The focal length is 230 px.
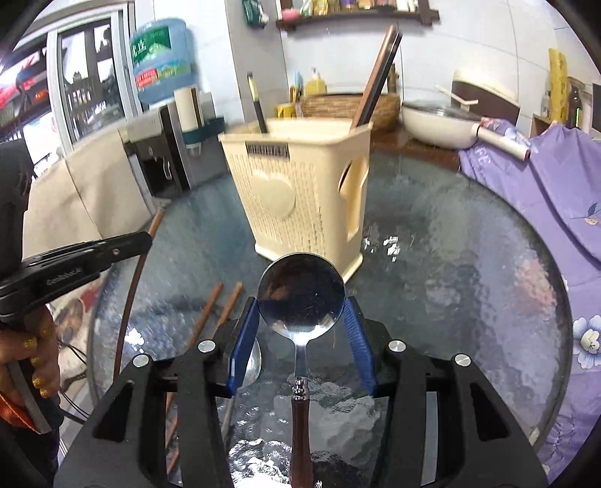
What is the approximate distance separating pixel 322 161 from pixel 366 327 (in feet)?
0.363

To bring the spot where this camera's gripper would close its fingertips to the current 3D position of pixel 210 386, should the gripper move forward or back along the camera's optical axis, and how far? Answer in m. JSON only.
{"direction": "back", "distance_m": 0.068}

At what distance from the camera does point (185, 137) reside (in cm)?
72.8

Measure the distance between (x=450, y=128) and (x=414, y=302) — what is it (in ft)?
1.877

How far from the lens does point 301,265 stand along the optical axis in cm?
12.1

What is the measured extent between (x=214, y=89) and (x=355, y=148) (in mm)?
944

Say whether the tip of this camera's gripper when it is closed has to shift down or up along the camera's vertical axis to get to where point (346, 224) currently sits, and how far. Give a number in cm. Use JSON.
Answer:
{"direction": "up", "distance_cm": 5.2}

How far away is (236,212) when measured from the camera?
40.1 centimetres

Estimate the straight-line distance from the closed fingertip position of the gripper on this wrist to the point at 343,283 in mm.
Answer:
28

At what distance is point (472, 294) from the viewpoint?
0.200 metres

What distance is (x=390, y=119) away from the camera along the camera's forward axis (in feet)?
2.218

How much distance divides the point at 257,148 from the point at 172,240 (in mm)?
268

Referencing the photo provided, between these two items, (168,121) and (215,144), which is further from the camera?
(215,144)

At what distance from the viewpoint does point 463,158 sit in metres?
0.526

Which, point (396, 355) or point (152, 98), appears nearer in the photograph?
point (396, 355)

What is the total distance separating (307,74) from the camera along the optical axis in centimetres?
94.8

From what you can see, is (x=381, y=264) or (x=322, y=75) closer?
(x=381, y=264)

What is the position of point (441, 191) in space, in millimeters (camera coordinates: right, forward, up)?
(272, 378, 98)

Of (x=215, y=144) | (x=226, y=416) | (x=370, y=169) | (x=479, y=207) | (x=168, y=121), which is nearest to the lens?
(x=226, y=416)

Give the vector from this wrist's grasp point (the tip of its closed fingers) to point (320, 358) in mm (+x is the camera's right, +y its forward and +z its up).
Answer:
(16, 53, -64)

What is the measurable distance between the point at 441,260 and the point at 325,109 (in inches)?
24.21

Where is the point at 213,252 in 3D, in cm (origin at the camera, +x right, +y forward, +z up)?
(-12.5, 31.9, -1.5)

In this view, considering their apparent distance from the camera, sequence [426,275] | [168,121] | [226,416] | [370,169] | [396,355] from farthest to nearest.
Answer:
[168,121] → [370,169] → [426,275] → [226,416] → [396,355]

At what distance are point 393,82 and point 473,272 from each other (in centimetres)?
91.1

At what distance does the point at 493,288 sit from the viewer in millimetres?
199

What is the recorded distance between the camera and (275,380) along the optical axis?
0.559ft

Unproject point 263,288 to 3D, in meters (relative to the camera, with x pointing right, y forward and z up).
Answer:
(-0.020, 0.120, -0.024)
